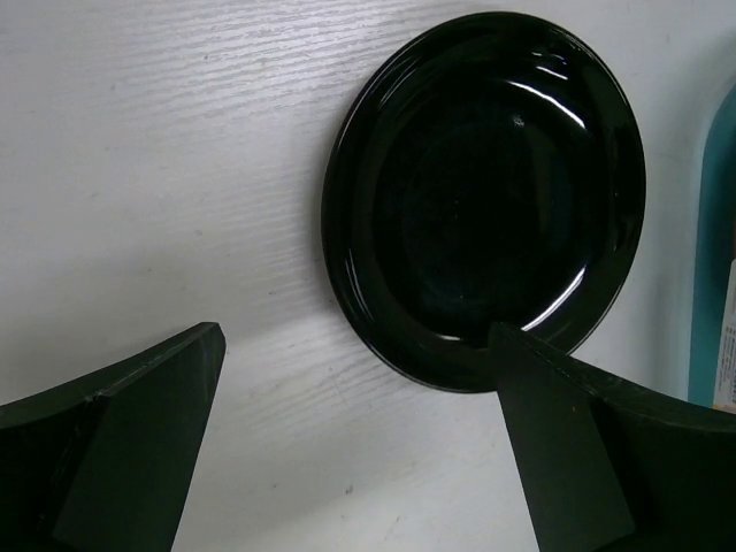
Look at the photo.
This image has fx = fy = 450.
Input: How far into the scene is the surface at (x=359, y=366), counting from the camera? Report lengths in cm.
Output: Somewhere near 18.7 centimetres.
Input: Measure the surface at (x=176, y=61) to the surface at (x=209, y=148), straight line. Report lengths in cm.
Output: They're about 2.8 centimetres apart.
Input: So how far is the surface at (x=153, y=182) from the surface at (x=332, y=267)? Report lengths in cm.
Output: I get 6.5 centimetres.
Input: Can you tell how far the surface at (x=332, y=267) is from the camera? Report lengths in cm.
Output: Its depth is about 15.9 centimetres.
Input: how far away is the surface at (x=153, y=182) from the camera in this shot
Report lengths in cm.
Output: About 14.7 centimetres.
Input: Would you say the surface at (x=487, y=25) sits under 7 centimetres away from the camera? (Y/N)
Output: N.
